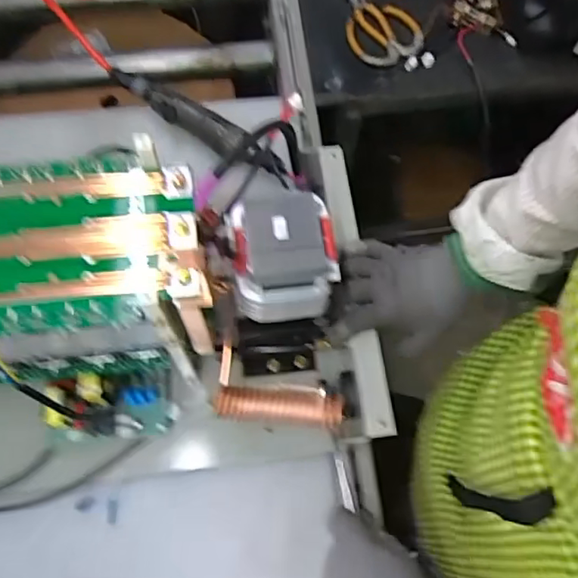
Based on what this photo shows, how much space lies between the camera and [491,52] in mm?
797

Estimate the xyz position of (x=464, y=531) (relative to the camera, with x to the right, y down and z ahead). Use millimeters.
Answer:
(170, 235, 549)

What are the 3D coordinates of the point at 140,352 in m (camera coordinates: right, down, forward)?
(-0.133, 0.057, 0.507)

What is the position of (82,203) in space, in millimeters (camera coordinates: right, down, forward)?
(-159, -66, 436)

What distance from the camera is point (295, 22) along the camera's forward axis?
840 mm

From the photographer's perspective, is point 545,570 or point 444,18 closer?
point 545,570

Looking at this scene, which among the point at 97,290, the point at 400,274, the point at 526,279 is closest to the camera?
the point at 97,290

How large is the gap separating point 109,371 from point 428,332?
0.303m

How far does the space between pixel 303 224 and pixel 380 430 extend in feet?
0.659

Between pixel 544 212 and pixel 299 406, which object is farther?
pixel 299 406

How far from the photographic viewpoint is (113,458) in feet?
1.887

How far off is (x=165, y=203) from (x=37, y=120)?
1.423ft

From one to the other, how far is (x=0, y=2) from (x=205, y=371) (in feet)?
2.294

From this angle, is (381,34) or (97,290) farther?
(381,34)

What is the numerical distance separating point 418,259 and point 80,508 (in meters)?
0.422

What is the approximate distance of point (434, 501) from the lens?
2.036ft

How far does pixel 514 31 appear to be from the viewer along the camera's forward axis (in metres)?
0.801

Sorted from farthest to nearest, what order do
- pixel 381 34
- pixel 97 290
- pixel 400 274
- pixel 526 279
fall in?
1. pixel 381 34
2. pixel 400 274
3. pixel 526 279
4. pixel 97 290

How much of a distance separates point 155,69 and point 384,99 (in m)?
0.340

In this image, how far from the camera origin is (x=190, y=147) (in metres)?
0.785

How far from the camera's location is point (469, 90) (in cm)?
78.6

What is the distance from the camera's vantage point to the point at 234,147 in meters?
0.713
